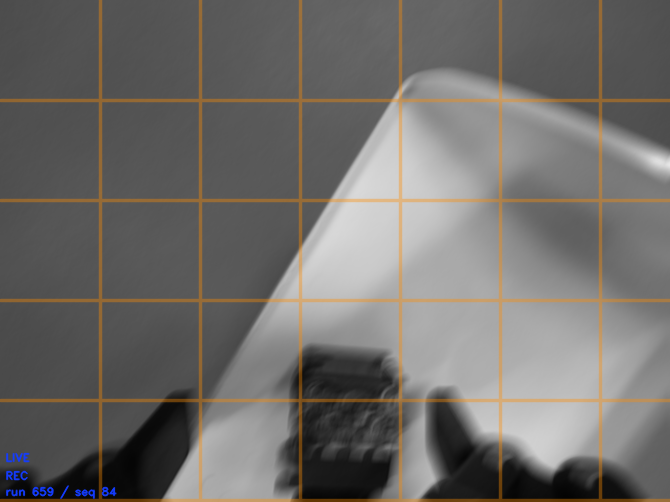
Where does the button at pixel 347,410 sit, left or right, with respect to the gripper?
Right
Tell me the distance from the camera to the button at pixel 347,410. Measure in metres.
~0.135m
